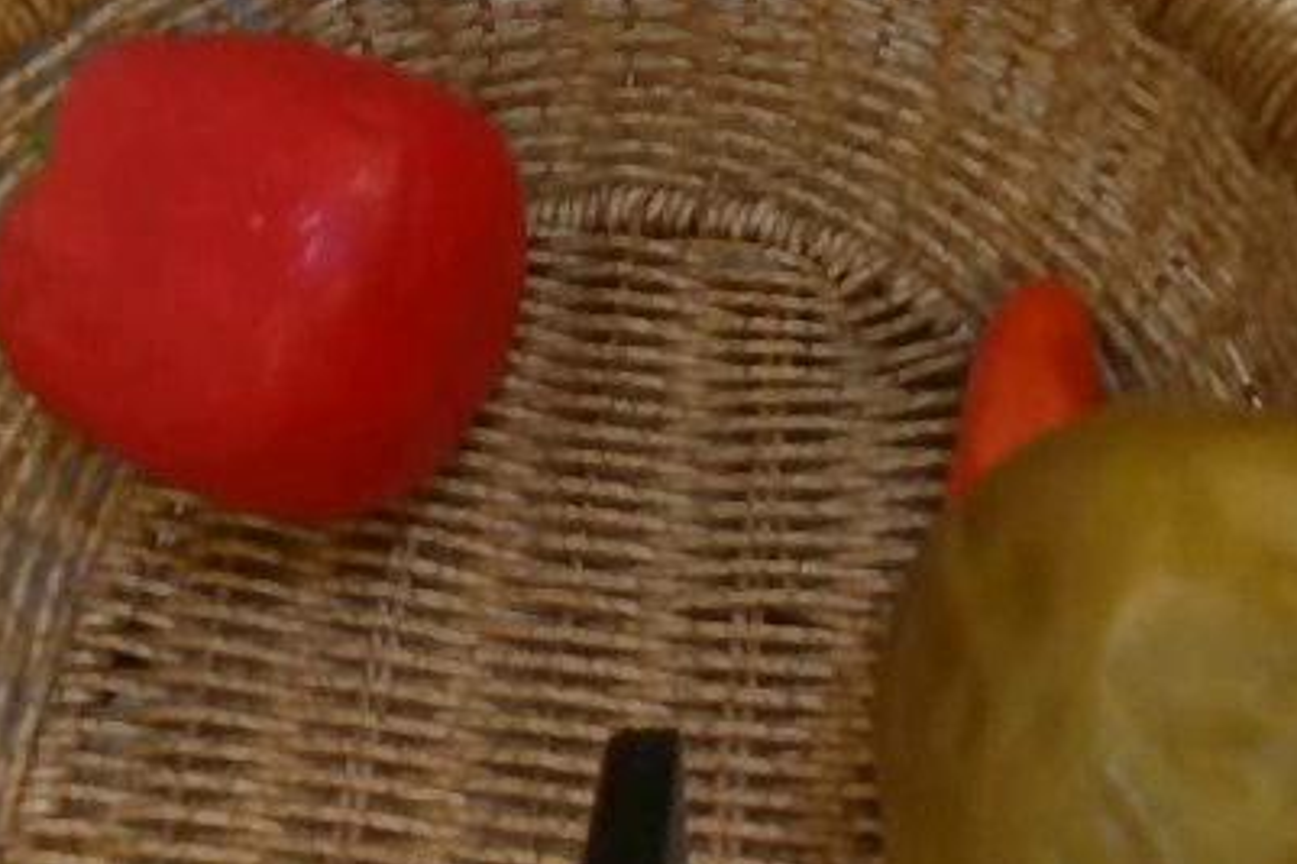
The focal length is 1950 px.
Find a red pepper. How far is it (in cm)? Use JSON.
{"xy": [253, 263], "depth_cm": 27.4}
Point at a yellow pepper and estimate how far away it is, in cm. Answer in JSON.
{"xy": [1162, 752], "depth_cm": 21.5}
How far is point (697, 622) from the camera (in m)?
0.315
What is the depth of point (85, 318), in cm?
27.7
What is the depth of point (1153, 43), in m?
0.294
